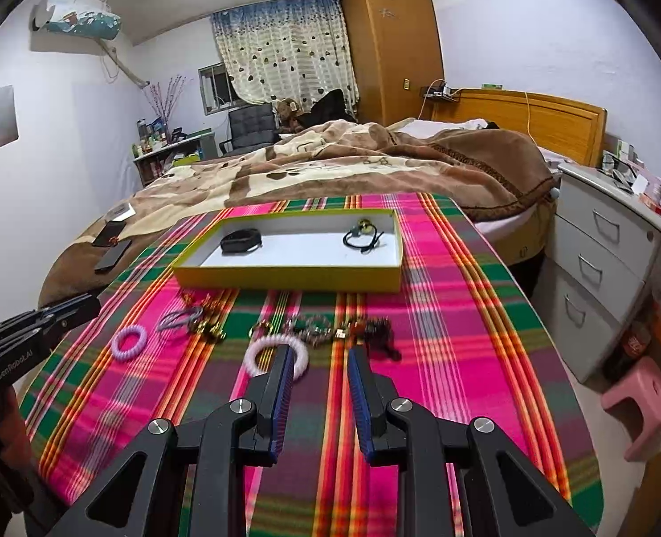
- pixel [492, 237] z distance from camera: 65.1 cm
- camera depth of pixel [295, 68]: 216.6 cm
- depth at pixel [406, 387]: 18.6 cm
